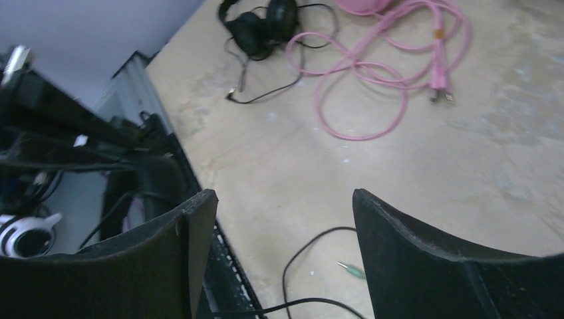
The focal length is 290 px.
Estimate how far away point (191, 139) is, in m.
0.56
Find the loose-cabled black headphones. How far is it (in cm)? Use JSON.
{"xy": [259, 33], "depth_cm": 47.3}
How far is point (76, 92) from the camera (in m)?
0.69
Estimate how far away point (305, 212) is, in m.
0.43
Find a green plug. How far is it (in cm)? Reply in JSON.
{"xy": [353, 270], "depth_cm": 38.1}
